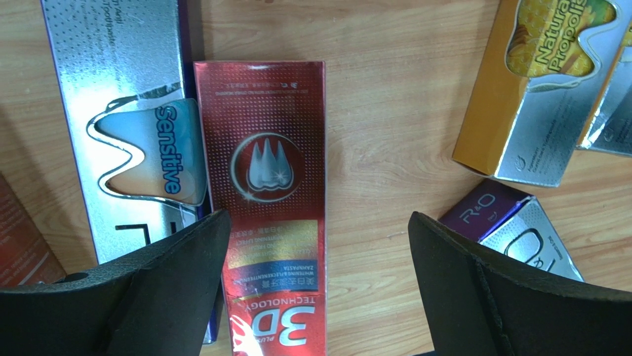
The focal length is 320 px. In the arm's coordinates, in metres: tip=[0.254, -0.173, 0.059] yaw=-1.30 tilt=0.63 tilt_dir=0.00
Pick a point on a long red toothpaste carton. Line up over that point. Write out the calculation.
Long red toothpaste carton: at (259, 97)
Where the gripper would land: (314, 211)
Gap right in the picture ≈ -0.024 m
Gap up in the picture ≈ 0.055 m
Picture right, in the arm's axes = (cos(yaw), sin(yaw)) = (cos(-1.30), sin(-1.30)) = (0.267, -0.964)
Picture up, in the arm's axes = (-sin(yaw), cos(yaw)) = (0.964, 0.267)
Move = gap right × picture right + gap up × picture up = -0.024 × (0.267, -0.964) + 0.055 × (0.964, 0.267) = (0.047, 0.038) m
Goal = tip + move = (0.254, -0.173) + (0.047, 0.038) = (0.301, -0.135) m
Length of the move = √(0.047² + 0.038²) = 0.060 m
Lined up to begin with (within 0.02 m)? 0.060 ≥ 0.02, so no
